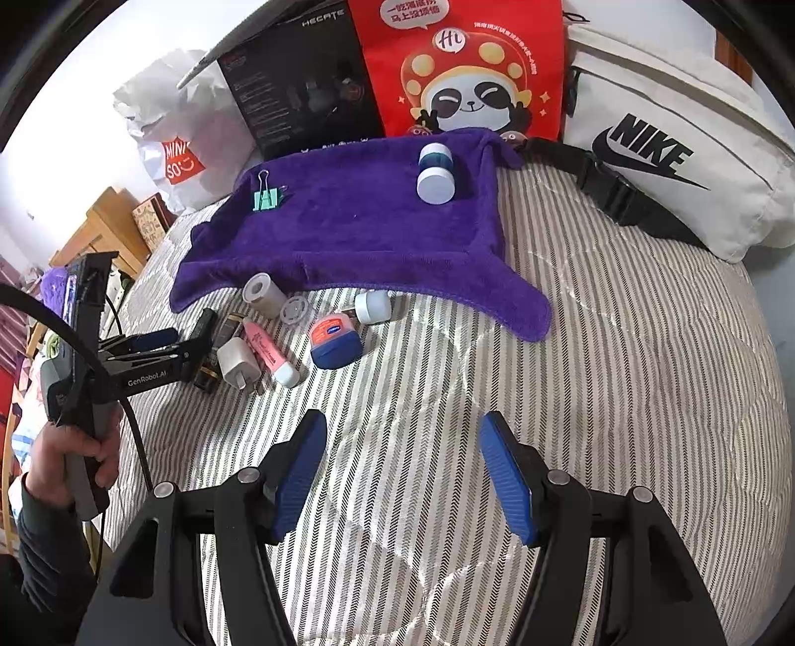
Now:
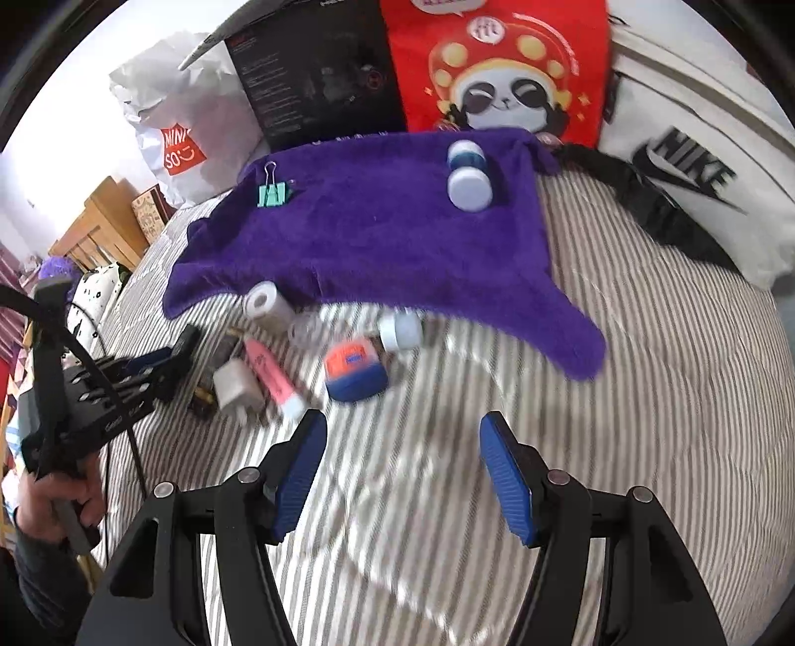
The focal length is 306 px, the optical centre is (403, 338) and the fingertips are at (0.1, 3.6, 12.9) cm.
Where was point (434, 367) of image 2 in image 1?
[401, 335]
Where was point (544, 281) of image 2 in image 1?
[494, 260]
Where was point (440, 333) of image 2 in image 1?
[406, 306]
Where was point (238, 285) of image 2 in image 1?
[237, 278]
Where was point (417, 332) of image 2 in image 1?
[386, 306]
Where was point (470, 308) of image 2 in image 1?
[432, 286]
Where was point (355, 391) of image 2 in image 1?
[336, 358]
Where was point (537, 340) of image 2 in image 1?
[490, 310]
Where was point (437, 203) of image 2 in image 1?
[409, 200]
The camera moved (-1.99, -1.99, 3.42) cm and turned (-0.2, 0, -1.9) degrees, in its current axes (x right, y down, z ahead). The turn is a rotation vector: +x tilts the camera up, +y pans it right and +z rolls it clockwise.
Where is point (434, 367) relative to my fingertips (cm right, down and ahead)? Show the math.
Same point in image 1: (401, 335)
Lens distortion: small
With the camera's turn undone = (401, 335) rotated by (0.2, 0, 1.9) degrees = (401, 334)
Shift in x = 401 − 434 = -33 px
Pixels from centre = 401 − 403 = -2 px
Depth = (focal length × move right − pixels from centre × move ahead) ÷ shift = (306 × (-1.99) − (-2) × 3.42) ÷ (-33) = (-608.94 − (-6.84)) ÷ (-33) = -602.1 ÷ (-33) = 18.2 cm
Right of the camera = (x − centre x) × depth ÷ focal length = (434 − 403) × 18.2 ÷ 306 = 1.8 cm
Down from the camera = (y − centre y) × depth ÷ focal length = (367 − 338) × 18.2 ÷ 306 = 1.7 cm
From the fingertips = (right, down, depth) − fingertips = (1.8, 1.7, 18.2) − (0.1, 3.6, 12.9) = (1.7, -1.9, 5.3) cm
If I closed now, would that point be between the fingertips? no
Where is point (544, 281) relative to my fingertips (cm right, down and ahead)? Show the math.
Same point in image 1: (494, 260)
Lens distortion: too large to triangulate
Depth by eye ≈ 15.5 cm
Right of the camera ≈ 7.8 cm
Down from the camera ≈ -3.2 cm
From the fingertips = (right, down, depth) − fingertips = (7.8, -3.2, 15.5) − (0.1, 3.6, 12.9) = (7.7, -6.8, 2.6) cm
If I closed now, would that point be between the fingertips? no
